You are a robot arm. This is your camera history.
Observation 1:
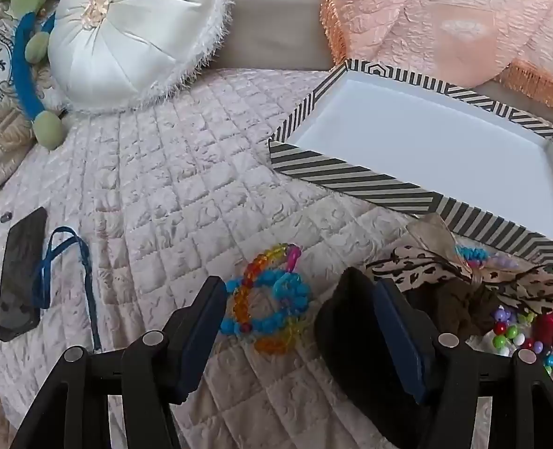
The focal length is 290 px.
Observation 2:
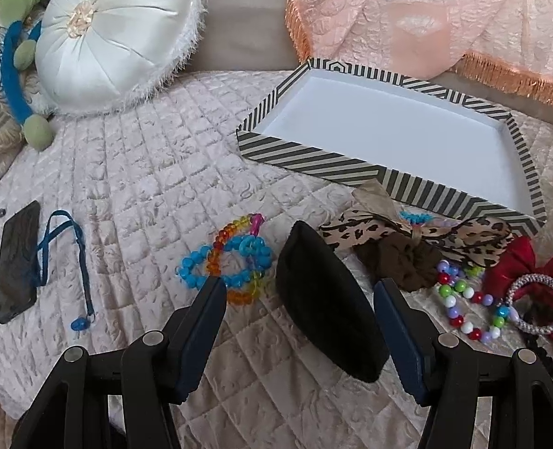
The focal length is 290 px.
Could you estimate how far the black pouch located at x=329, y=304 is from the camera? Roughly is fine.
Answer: About 158 millimetres.
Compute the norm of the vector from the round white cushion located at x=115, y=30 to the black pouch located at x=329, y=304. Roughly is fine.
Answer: About 486 millimetres.
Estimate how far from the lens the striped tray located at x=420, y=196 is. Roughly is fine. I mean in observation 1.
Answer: About 201 millimetres.
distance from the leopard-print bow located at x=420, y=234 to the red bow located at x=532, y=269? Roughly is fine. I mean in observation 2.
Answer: About 119 millimetres.
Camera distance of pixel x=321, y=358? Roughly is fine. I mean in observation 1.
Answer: About 163 millimetres.
